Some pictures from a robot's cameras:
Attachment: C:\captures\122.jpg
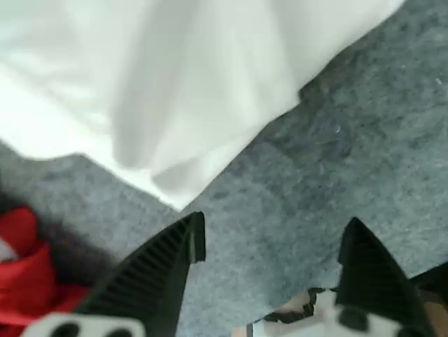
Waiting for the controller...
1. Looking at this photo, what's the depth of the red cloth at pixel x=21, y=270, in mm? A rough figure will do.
143
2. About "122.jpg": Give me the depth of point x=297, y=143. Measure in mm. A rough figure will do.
154
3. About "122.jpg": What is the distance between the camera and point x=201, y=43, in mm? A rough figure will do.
113
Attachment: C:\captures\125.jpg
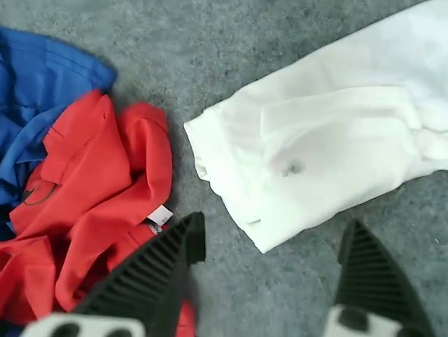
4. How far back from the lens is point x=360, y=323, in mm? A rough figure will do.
74
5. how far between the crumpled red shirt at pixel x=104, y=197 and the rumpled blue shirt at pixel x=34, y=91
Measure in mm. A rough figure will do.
128
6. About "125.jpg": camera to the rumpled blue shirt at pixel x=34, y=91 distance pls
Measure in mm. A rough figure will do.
276
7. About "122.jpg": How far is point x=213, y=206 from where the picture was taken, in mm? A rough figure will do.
170
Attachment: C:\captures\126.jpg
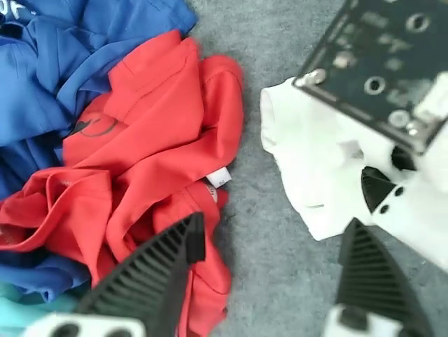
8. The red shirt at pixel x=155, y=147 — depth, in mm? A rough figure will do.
212
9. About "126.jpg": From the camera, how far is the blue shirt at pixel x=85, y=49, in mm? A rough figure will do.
239
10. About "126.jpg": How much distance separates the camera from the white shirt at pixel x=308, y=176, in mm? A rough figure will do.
228
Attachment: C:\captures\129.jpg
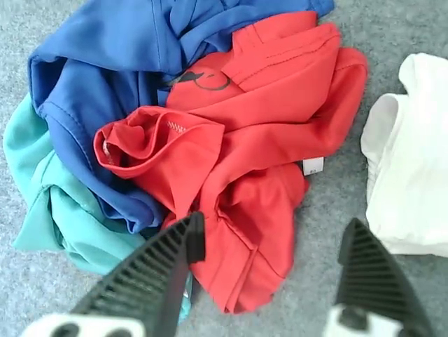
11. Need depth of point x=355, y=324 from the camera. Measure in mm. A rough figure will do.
74
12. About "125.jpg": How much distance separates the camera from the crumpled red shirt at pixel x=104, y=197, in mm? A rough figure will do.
227
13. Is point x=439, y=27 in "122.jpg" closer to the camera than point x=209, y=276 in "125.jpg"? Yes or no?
yes
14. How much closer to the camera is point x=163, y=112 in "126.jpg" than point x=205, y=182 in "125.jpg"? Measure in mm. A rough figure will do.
59
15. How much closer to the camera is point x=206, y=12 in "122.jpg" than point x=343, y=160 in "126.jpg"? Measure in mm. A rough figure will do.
111
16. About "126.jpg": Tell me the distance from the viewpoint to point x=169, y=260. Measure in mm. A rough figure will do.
100
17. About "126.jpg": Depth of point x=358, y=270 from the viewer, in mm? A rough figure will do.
98
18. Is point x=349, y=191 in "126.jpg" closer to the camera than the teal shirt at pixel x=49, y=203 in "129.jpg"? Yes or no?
no
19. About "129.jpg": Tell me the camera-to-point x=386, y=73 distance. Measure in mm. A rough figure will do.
247
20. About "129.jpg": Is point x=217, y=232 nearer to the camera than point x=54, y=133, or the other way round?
point x=54, y=133
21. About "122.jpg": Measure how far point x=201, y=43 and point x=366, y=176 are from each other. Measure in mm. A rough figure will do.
115
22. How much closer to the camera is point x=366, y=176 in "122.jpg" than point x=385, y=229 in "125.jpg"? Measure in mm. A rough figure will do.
70
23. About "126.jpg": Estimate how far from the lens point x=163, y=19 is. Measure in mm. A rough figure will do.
247
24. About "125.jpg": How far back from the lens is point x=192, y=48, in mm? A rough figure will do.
266
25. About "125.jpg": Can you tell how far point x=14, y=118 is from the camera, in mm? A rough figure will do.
263
